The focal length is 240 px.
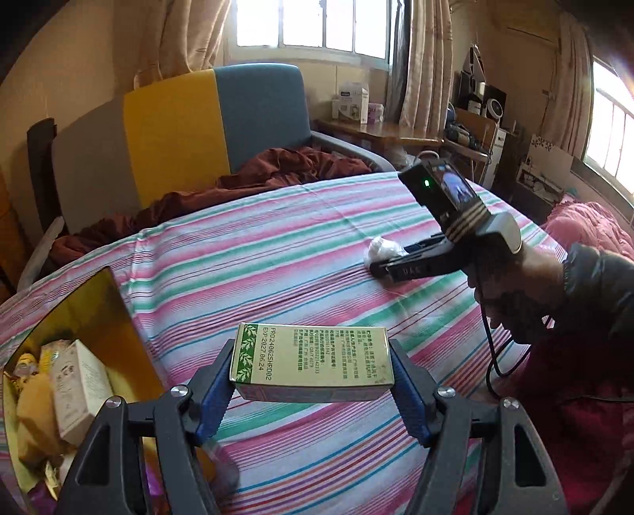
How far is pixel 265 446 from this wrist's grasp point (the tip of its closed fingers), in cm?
10.5

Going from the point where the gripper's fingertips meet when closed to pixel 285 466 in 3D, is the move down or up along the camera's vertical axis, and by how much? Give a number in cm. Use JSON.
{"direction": "down", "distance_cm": 10.8}

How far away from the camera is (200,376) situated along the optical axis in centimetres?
8.1

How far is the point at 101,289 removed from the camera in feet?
0.724

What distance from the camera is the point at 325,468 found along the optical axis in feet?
0.458

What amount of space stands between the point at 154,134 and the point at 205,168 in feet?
0.836

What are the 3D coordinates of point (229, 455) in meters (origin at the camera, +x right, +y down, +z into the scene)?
(-0.064, 0.140, 0.144)

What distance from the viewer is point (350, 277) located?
0.974ft

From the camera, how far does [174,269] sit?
29.9 centimetres

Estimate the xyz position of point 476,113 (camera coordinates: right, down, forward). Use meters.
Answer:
(1.455, -1.433, 1.413)

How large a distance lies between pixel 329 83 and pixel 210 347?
4.829 ft

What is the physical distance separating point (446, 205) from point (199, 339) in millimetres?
261

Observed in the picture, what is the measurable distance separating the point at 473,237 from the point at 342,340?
5.59 inches

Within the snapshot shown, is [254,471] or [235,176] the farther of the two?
[235,176]

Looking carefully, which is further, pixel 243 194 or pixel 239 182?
pixel 239 182

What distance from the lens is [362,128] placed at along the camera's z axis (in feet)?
3.256

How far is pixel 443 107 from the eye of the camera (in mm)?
1208

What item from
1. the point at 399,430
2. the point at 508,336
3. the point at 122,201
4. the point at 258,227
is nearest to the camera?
the point at 399,430

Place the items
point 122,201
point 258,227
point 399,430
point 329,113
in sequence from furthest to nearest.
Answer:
1. point 329,113
2. point 122,201
3. point 258,227
4. point 399,430

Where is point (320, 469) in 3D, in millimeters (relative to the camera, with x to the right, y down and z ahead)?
(6, 144, 139)

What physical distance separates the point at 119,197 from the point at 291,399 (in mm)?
979

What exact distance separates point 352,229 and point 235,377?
323mm

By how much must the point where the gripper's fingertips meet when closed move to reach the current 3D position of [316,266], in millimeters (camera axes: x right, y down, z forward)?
(6, -46, 180)

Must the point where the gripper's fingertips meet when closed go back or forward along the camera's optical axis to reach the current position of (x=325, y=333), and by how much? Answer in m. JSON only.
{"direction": "back", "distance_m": 0.023}

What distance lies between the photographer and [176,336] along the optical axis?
0.223 meters

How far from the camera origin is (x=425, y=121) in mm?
1277

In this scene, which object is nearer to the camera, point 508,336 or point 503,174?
point 508,336
